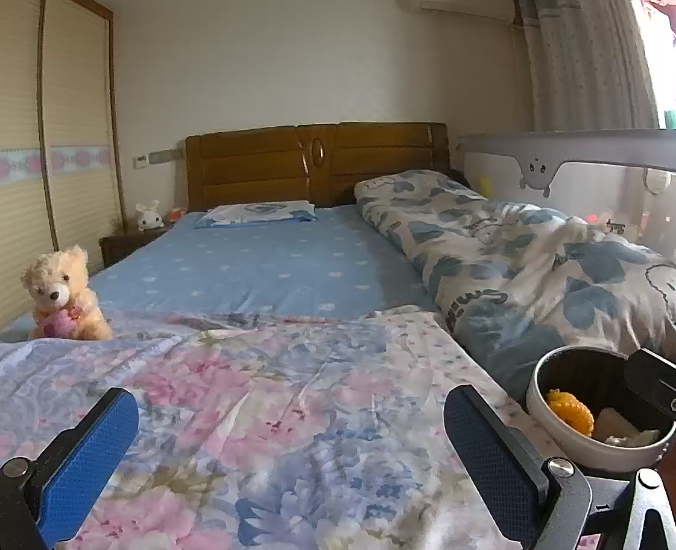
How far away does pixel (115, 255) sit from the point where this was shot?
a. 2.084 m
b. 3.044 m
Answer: a
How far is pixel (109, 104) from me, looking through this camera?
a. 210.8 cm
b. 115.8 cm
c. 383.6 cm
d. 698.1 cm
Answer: a
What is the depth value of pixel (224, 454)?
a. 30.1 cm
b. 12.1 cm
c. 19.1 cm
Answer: a
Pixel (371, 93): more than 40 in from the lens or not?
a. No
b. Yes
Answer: b
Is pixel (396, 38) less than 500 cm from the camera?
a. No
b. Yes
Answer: b
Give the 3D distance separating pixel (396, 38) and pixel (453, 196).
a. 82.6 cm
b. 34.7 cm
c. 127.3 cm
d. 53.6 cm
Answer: c
